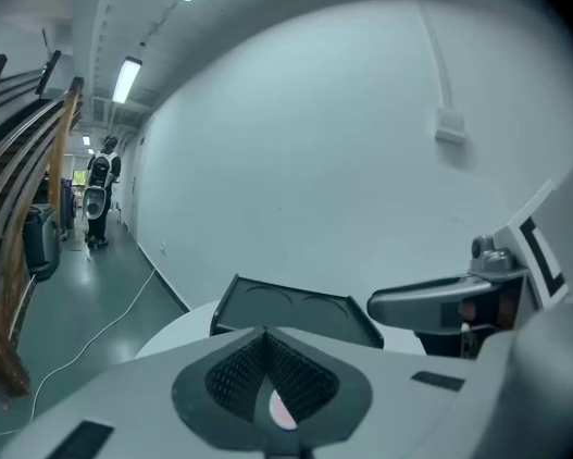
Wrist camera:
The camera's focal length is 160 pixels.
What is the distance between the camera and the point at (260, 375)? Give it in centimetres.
around 8.0 centimetres
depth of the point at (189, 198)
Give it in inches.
around 42.8 inches
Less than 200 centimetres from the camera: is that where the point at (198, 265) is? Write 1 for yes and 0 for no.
1
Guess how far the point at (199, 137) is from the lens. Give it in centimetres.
around 104.8 centimetres
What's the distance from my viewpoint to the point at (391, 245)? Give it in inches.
around 18.2 inches
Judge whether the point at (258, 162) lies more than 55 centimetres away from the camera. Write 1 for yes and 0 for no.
1
